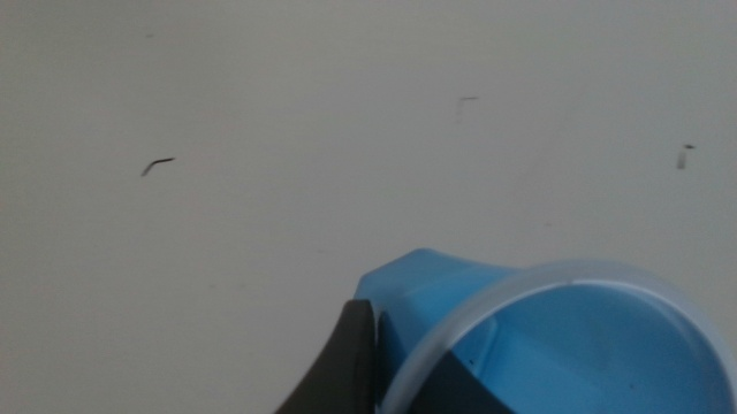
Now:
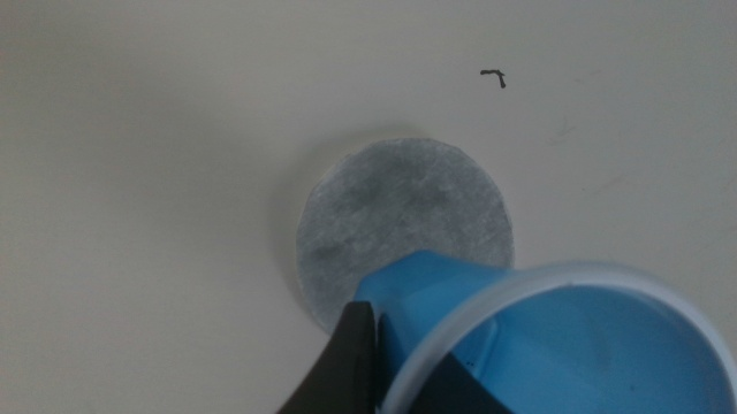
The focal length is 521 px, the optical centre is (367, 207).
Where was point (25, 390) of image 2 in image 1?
[732, 276]
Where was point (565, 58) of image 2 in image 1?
out of view
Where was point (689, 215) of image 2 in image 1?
out of view
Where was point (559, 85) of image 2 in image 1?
out of view
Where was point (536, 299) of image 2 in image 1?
moved
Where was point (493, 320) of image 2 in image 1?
moved
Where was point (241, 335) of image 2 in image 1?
out of view
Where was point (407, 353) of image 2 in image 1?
on the gripper
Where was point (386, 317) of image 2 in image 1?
on the gripper
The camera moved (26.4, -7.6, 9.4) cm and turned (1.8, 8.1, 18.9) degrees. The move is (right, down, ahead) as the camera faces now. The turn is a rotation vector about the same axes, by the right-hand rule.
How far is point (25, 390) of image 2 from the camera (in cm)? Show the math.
Match in image 1: (732, 276)
Lens distortion: small
Corrected for the turn = (732, 276) rotated by (-1.8, -8.1, -18.9) degrees = (638, 185)
Shift in x = 638 - 25 = 613 px
Pixels from centre = 638 - 367 = 271 px
Depth = (focal length * move right - pixels from centre * move ahead) / shift = (521 * 26.4 - 271 * 9.4) / 613 = (13754.4 - 2547.4) / 613 = 11207 / 613 = 18.3 cm
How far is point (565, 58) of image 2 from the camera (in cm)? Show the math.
Match in image 1: out of view, so can't triangulate
Depth by eye: about 22.9 cm
